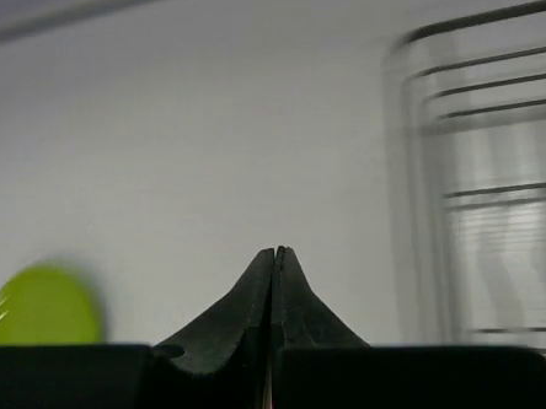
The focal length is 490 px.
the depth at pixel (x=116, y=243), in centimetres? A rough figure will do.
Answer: About 47cm.
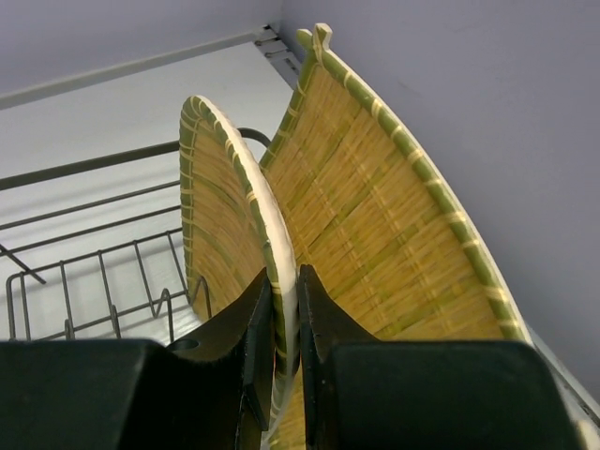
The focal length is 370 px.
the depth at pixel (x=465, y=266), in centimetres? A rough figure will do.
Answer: About 16cm.
